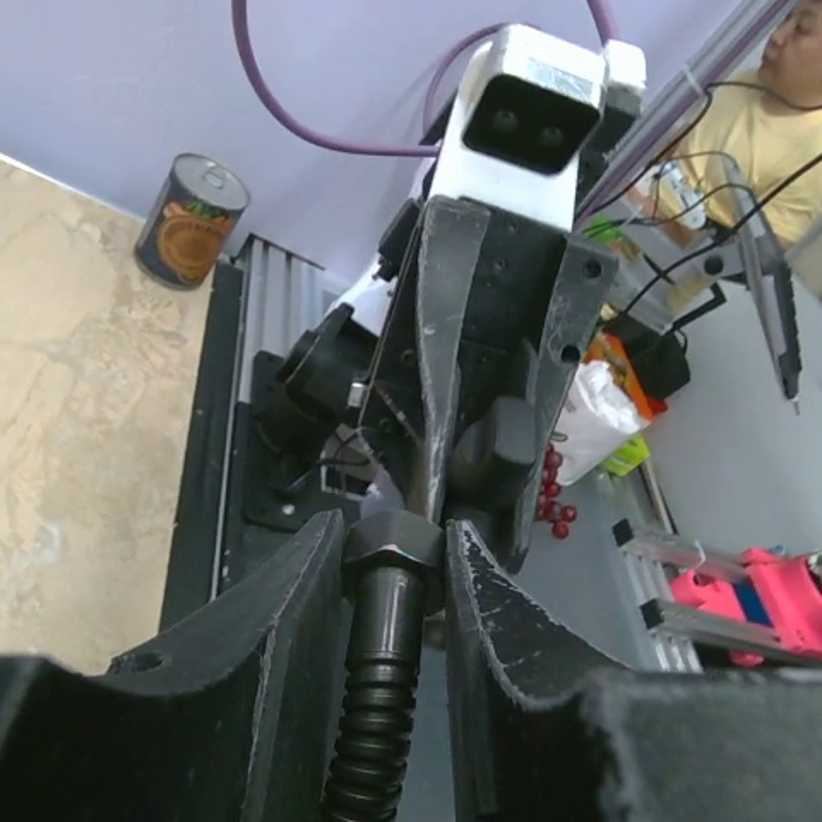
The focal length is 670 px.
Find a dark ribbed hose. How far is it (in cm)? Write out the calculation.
Position in the image: (362, 792)
Edges: (347, 692), (413, 702)
Span in the image = √((413 - 347)² + (702 - 692)²) = 67 px
True span ≈ 1.2 cm
Depth = focal length × true span / span in the image = 670 × 1.2 / 67 = 12.0 cm
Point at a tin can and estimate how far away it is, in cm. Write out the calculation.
Position in the image: (202, 201)
Edges: (161, 282), (219, 165)
Span in the image = √((219 - 161)² + (282 - 165)²) = 131 px
True span ≈ 12.5 cm
Depth = focal length × true span / span in the image = 670 × 12.5 / 131 = 63.9 cm
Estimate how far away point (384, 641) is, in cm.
12.5
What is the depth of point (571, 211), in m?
0.256
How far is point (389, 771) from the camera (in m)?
0.115
